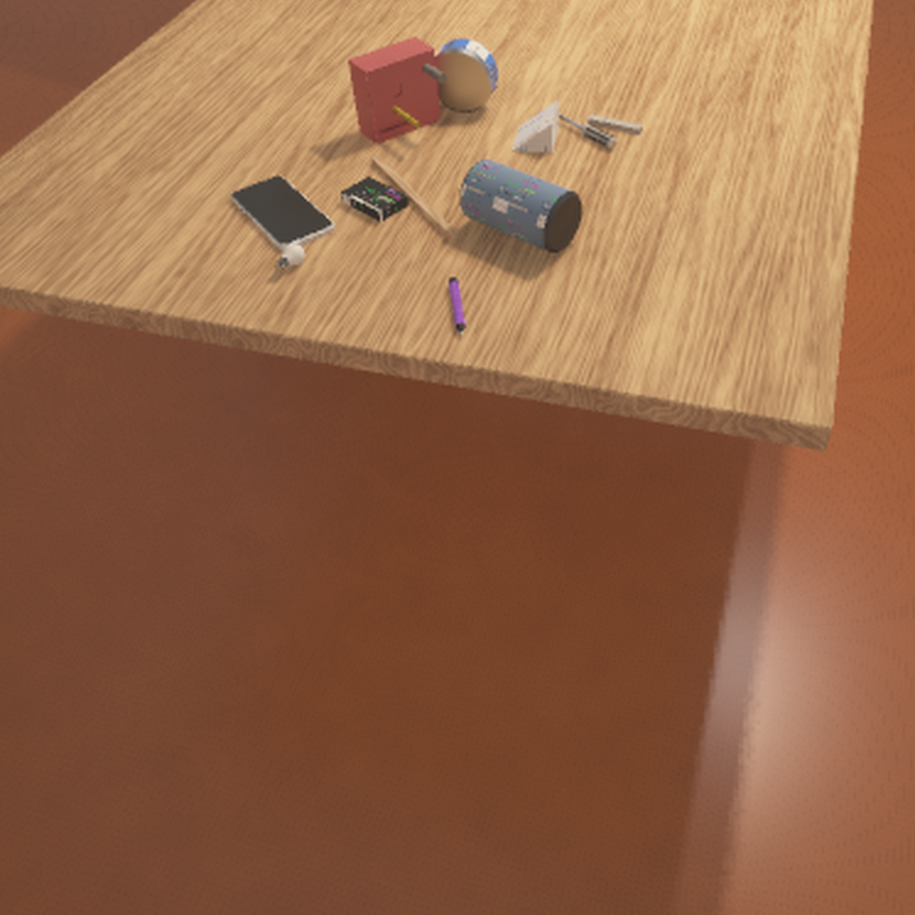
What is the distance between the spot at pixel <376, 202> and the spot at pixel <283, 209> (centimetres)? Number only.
10.9
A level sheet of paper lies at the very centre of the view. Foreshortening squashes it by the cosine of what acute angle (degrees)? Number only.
43
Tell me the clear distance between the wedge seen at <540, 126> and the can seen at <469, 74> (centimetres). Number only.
5.5
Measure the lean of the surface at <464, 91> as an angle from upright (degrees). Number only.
0
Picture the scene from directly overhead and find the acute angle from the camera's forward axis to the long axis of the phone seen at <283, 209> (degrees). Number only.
29
